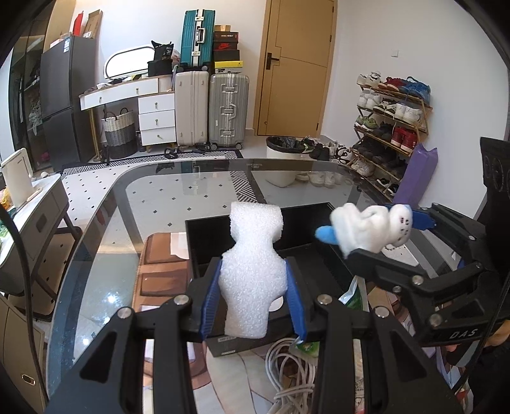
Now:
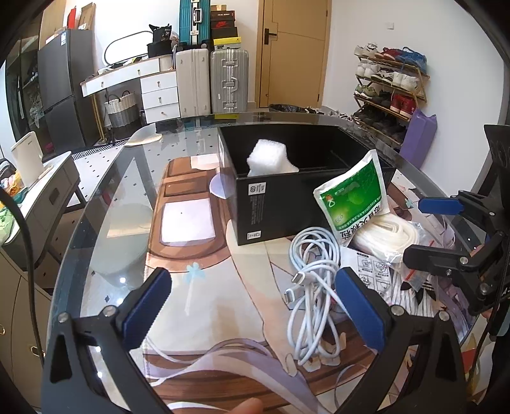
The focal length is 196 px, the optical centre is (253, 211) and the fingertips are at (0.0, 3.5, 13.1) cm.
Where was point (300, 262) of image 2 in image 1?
[276, 382]
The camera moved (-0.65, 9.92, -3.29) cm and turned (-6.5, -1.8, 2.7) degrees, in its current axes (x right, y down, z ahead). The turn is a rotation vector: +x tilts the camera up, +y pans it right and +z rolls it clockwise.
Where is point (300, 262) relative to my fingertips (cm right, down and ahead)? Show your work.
Same point in image 1: (276, 382)
Lens distortion: too large to triangulate
Estimated depth ≈ 15.8 cm
Right of the camera ≈ 3.9 cm
Down from the camera ≈ 4.3 cm
Offset = (right, down, depth) − fingertips = (3.9, 4.3, 15.8) − (0.0, 3.5, 13.1) = (3.9, 0.8, 2.7) cm
Is that point where the fingertips would close? no
